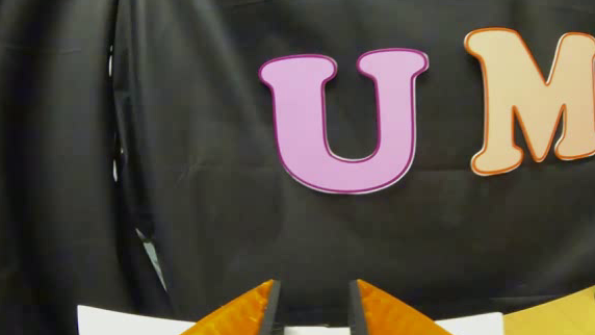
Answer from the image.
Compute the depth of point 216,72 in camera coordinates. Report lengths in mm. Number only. 572
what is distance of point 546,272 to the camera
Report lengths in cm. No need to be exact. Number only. 55
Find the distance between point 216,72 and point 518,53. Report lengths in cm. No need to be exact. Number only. 55
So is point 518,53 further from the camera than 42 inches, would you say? no
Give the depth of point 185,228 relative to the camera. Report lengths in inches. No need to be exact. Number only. 23
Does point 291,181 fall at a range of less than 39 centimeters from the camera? no
